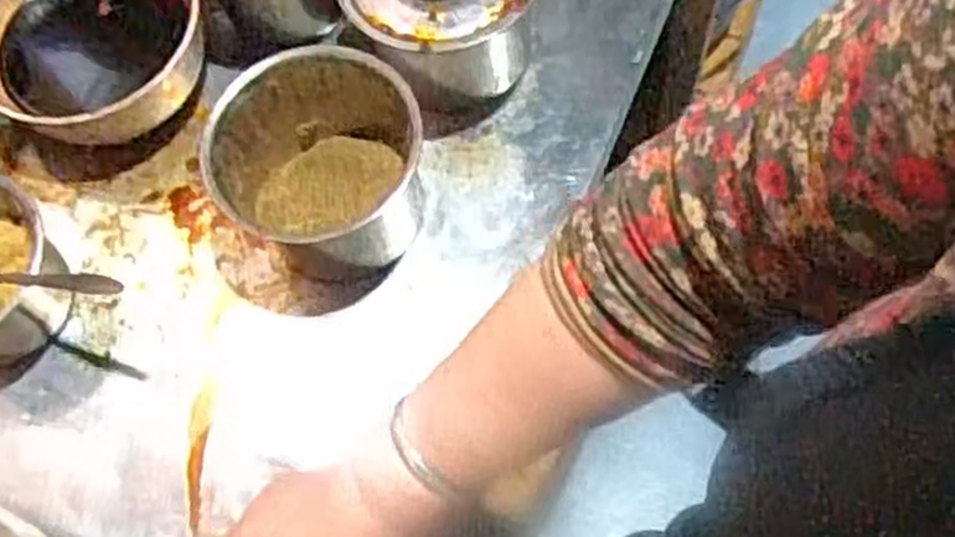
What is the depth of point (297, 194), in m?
0.513
